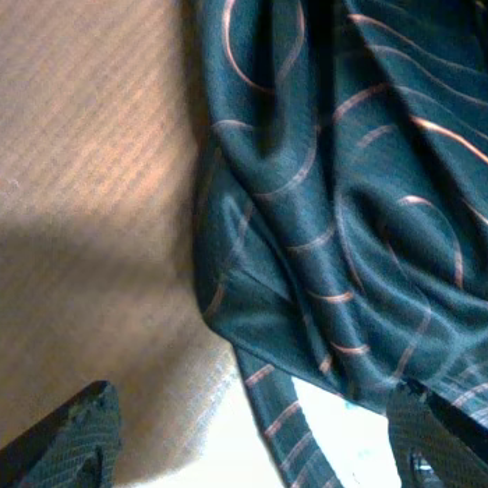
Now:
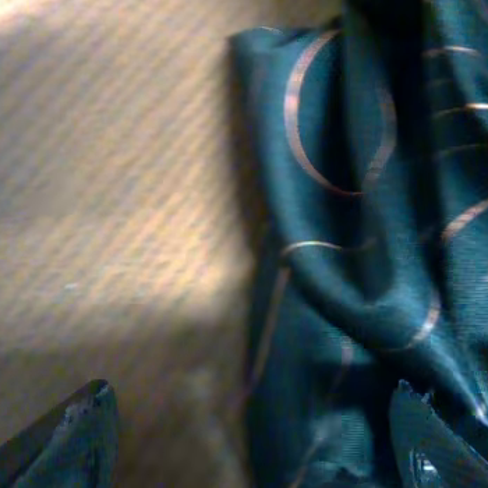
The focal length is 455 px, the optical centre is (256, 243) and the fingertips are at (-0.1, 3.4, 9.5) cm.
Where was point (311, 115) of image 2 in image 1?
[242, 28]
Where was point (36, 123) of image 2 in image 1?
[23, 29]
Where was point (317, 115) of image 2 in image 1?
[246, 29]
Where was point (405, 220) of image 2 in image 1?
[304, 107]
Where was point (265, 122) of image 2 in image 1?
[205, 32]
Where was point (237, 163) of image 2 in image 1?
[187, 69]
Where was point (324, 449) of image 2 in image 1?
[236, 260]
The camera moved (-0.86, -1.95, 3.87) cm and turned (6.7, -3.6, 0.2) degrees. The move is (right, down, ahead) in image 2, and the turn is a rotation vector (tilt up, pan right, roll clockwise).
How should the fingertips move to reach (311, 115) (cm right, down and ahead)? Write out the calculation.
In image 1: (242, 28)
Lens distortion: small
Without the rotation = (242, 28) rotated by (-6.7, 3.6, -0.2) degrees = (270, 90)
Disparity in x = 270 − 311 = -41 px
Pixels from centre = 270 − 256 = 14 px
Depth = (focal length × move right − pixels from centre × move ahead) / disparity = (455 × (-0.86) − 14 × 3.87) / (-41) = (-391.3 − 54.18) / (-41) = -445.48 / (-41) = 10.9 cm
Right of the camera = (x − centre x) × depth / focal length = (311 − 256) × 10.9 / 455 = 1.3 cm
Down from the camera = (y − centre y) × depth / focal length = (115 − 243) × 10.9 / 455 = -3.1 cm
From the fingertips = (right, down, depth) − fingertips = (1.3, -3.1, 10.9) − (-0.1, 3.4, 9.5) = (1.4, -6.5, 1.4) cm
Would closing now pinch that exact spot? no
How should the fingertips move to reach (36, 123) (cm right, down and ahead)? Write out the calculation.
In image 1: (23, 29)
Lens distortion: small
Without the rotation = (23, 29) rotated by (-6.7, 3.6, -0.2) degrees = (67, 97)
Disparity in x = 67 − 36 = 31 px
Pixels from centre = 67 − 256 = -189 px
Depth = (focal length × move right − pixels from centre × move ahead) / disparity = (455 × (-0.86) − (-189) × 3.87) / 31 = (-391.3 − (-731.43)) / 31 = 340.13 / 31 = 11.0 cm
Right of the camera = (x − centre x) × depth / focal length = (36 − 256) × 11.0 / 455 = -5.3 cm
Down from the camera = (y − centre y) × depth / focal length = (123 − 243) × 11.0 / 455 = -2.9 cm
From the fingertips = (right, down, depth) − fingertips = (-5.3, -2.9, 11.0) − (-0.1, 3.4, 9.5) = (-5.2, -6.3, 1.5) cm
Would closing now pinch that exact spot? no
